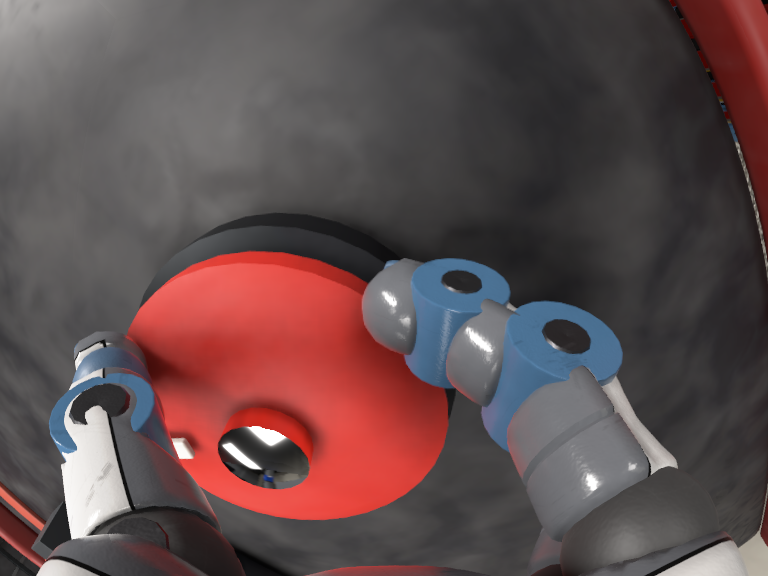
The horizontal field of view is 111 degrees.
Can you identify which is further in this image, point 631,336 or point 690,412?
point 690,412

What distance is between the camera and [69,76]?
3.91 inches

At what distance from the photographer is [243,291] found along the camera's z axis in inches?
3.76

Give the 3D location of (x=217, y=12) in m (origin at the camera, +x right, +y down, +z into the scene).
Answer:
(-0.052, -0.086, 0.096)

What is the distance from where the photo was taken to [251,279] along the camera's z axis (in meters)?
0.096

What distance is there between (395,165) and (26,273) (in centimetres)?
17.3

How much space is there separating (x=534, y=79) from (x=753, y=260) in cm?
13.8

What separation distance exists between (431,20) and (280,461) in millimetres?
135

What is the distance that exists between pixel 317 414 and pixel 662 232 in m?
0.139

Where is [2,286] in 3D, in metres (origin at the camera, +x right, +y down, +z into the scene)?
(-0.192, -0.001, 0.134)

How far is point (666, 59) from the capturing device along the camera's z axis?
0.098 meters

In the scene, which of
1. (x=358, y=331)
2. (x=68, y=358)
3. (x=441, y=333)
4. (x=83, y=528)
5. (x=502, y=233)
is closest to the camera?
(x=83, y=528)

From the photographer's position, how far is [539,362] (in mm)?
61

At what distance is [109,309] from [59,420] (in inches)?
3.65

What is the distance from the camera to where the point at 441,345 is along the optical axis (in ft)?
0.259

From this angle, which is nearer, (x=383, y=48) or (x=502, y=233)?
(x=383, y=48)

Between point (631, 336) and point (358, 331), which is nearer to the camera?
point (358, 331)

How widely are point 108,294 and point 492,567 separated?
281mm

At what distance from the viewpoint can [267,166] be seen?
0.385 feet

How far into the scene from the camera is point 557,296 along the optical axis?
0.136 metres

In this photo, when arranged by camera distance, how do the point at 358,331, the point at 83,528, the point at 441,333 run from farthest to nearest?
the point at 358,331, the point at 441,333, the point at 83,528

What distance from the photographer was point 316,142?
0.375 feet

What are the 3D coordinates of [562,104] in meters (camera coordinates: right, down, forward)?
(0.057, -0.058, 0.108)
